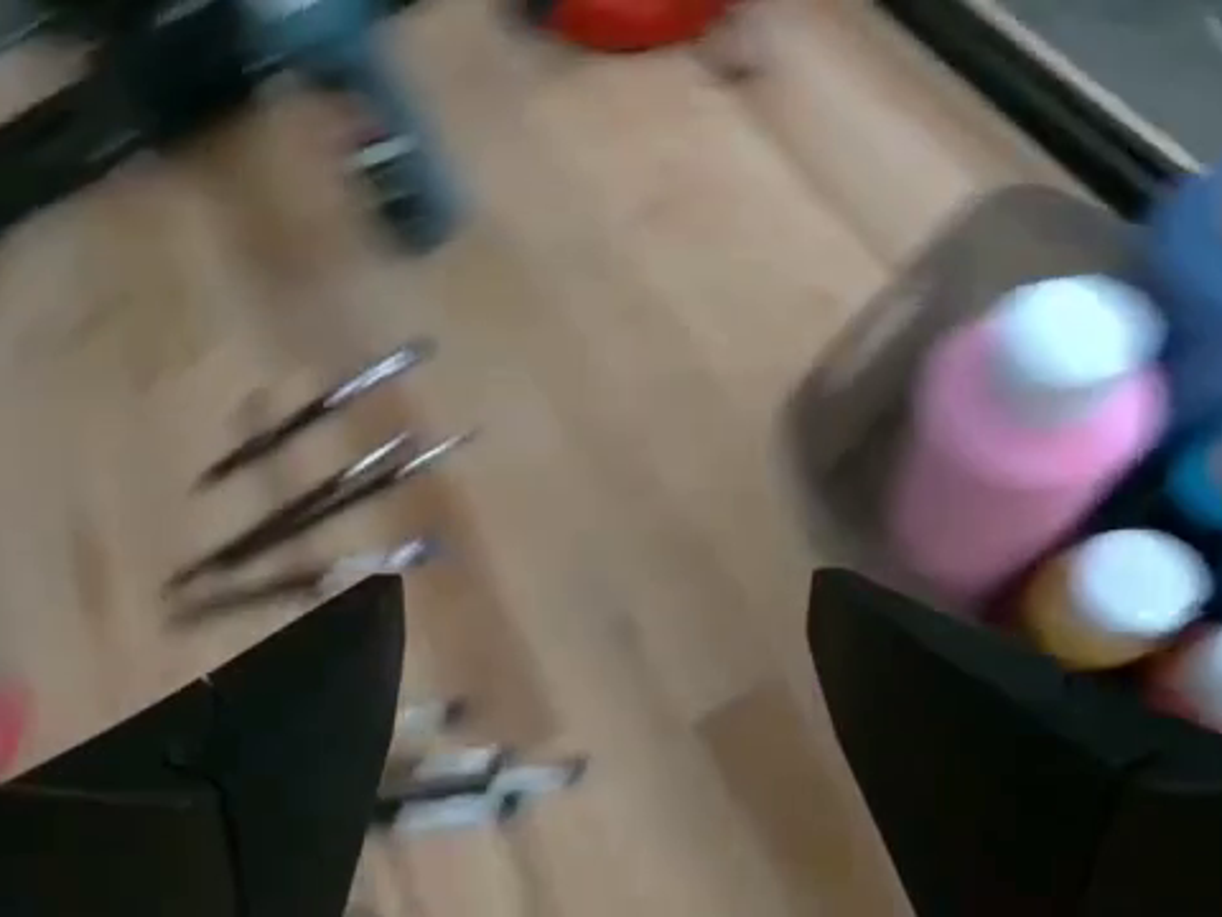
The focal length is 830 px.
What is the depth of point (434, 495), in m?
0.383
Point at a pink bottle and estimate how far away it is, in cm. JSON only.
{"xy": [1039, 398], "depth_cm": 18.7}
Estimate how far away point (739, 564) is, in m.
0.337
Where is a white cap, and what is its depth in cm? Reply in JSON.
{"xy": [1078, 322], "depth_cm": 17.8}
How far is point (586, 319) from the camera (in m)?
0.402
